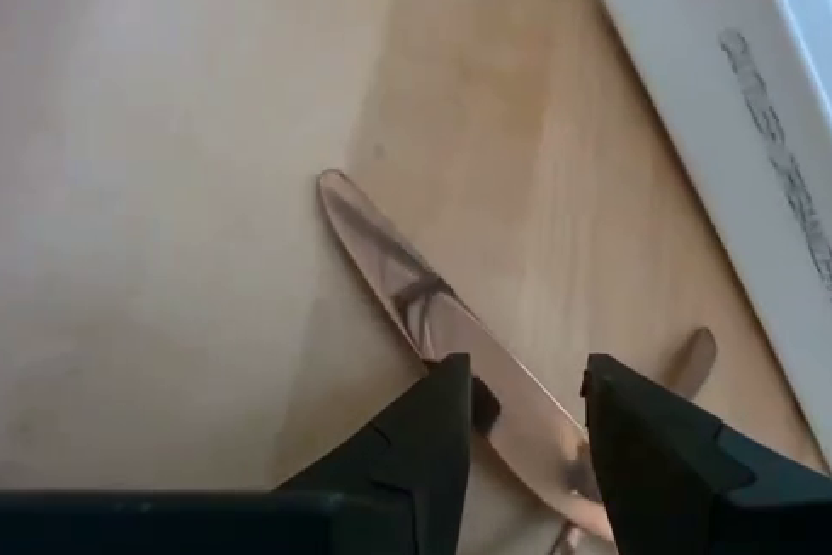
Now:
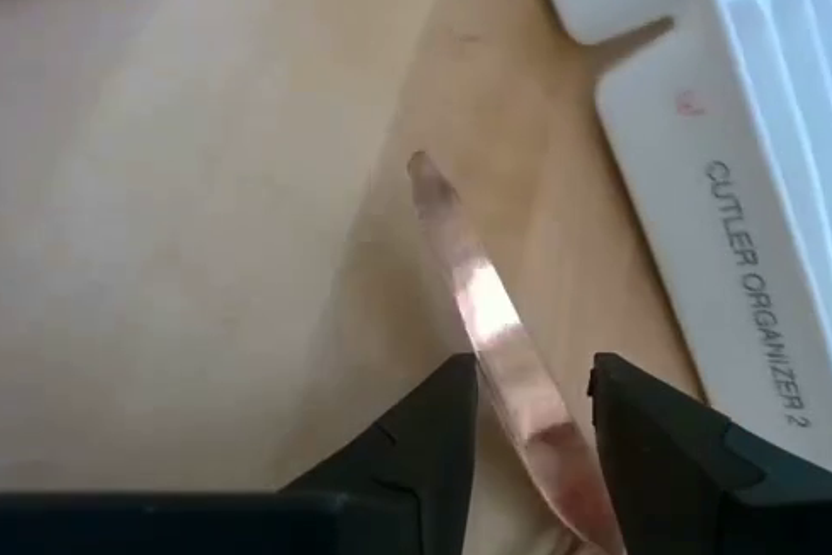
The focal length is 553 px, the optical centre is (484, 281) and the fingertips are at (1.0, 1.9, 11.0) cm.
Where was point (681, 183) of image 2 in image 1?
[698, 62]
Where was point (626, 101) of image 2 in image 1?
out of view
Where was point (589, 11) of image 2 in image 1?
out of view
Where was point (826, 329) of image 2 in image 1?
out of view
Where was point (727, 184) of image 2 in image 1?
[746, 56]
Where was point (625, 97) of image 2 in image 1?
out of view
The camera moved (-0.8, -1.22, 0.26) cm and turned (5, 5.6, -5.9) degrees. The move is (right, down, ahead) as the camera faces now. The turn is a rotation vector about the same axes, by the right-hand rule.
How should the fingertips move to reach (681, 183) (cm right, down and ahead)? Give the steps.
Match in image 1: (698, 62)
Lens distortion: small
With the camera's turn undone = (698, 62) rotated by (-5, -5.6, 5.9) degrees = (650, 141)
Shift in y = 141 - 183 = -42 px
Pixels from centre = 141 - 281 = -140 px
Depth = (focal length * move down - pixels from centre * move ahead) / shift = (553 * (-1.22) - (-140) * 0.26) / (-42) = (-674.66 - (-36.4)) / (-42) = -638.26 / (-42) = 15.2 cm
Right of the camera = (x - centre x) * depth / focal length = (681 - 484) * 15.2 / 553 = 5.4 cm
Down from the camera = (y - centre y) * depth / focal length = (183 - 281) * 15.2 / 553 = -2.7 cm
Offset = (right, down, depth) - fingertips = (5.4, -2.7, 15.2) - (1.0, 1.9, 11.0) = (4.4, -4.6, 4.2) cm
Is that point where the fingertips would close? no
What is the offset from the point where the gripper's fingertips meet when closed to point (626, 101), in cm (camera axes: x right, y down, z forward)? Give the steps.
Match in image 1: out of view, so can't triangulate
Depth ≈ 16.1 cm
Right of the camera = (x - centre x) * depth / focal length = (626 - 484) * 16.1 / 553 = 4.1 cm
Down from the camera = (y - centre y) * depth / focal length = (101 - 281) * 16.1 / 553 = -5.2 cm
Offset = (right, down, depth) - fingertips = (4.1, -5.2, 16.1) - (1.0, 1.9, 11.0) = (3.1, -7.1, 5.1) cm
Is that point where the fingertips would close? no
